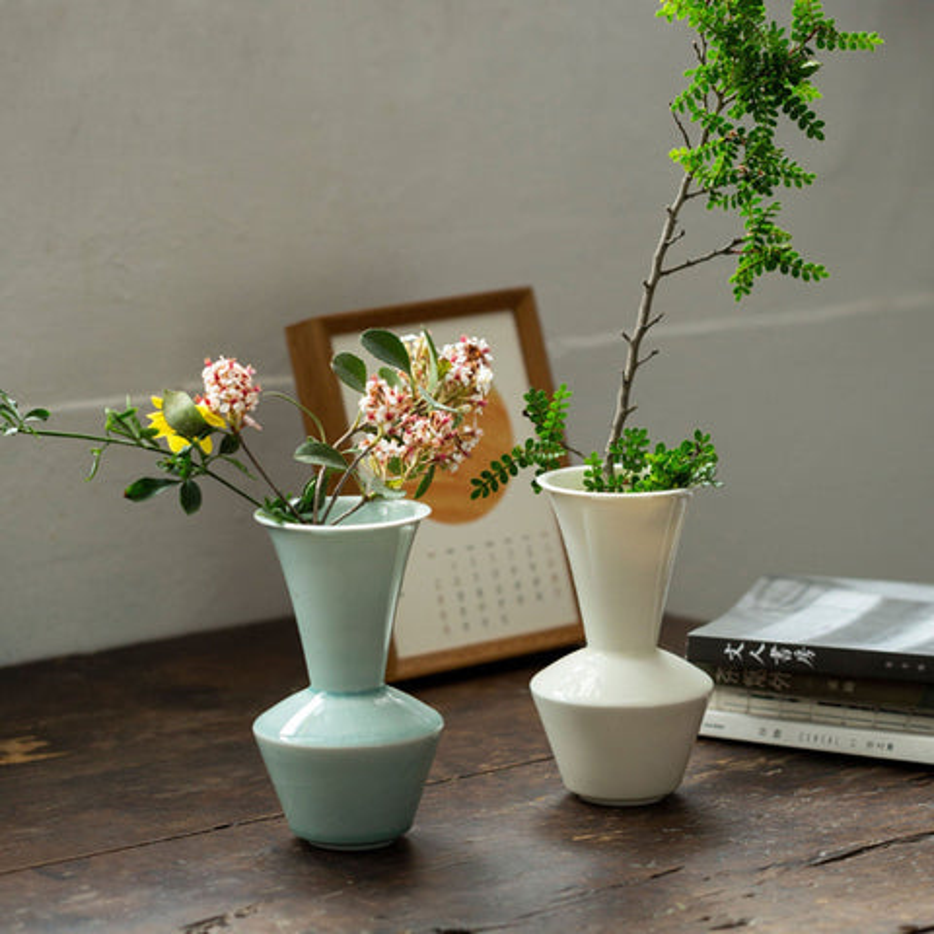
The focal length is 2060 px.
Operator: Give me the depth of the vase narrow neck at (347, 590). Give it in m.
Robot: 1.16m.
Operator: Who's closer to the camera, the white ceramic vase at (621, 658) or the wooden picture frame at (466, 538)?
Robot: The white ceramic vase.
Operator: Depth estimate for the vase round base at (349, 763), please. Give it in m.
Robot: 1.15m.
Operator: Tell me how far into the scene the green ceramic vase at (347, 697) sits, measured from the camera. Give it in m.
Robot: 1.17m.
